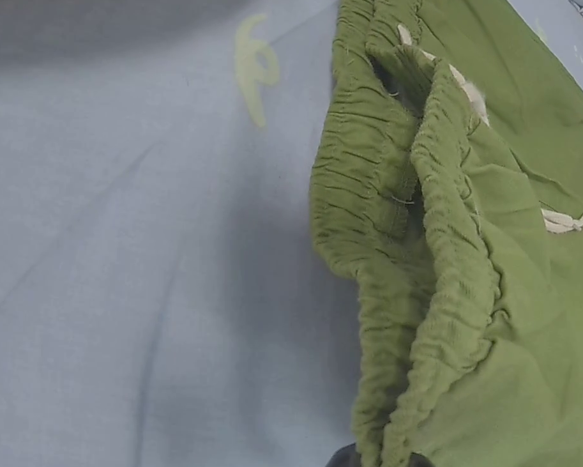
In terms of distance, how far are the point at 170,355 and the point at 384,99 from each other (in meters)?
0.125

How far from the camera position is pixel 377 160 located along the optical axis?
0.121 meters

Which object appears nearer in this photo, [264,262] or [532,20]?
[264,262]

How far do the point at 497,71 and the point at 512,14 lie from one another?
58 millimetres

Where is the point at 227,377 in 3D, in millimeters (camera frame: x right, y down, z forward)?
(-23, 47, 107)

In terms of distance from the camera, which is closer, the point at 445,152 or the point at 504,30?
the point at 445,152

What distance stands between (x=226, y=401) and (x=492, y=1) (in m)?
0.265

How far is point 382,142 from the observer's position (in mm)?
123

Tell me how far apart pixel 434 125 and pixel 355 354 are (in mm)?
93

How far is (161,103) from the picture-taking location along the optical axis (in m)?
0.119

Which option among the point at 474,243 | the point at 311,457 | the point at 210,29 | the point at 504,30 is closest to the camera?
the point at 474,243

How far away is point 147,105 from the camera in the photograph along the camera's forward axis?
4.59 inches

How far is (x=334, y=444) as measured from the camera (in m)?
0.115

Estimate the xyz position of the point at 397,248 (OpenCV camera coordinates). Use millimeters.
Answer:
(37, 5, 113)

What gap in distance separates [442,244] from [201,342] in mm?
82

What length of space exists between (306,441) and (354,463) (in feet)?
0.143

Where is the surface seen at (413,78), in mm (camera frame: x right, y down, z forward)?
(49, -68, 130)

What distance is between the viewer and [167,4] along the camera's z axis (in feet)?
0.415

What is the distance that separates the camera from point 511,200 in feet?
0.396

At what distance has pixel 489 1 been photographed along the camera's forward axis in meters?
0.167

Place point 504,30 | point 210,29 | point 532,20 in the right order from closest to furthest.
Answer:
point 210,29 → point 504,30 → point 532,20

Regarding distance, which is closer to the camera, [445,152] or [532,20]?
[445,152]

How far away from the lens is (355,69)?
140 millimetres
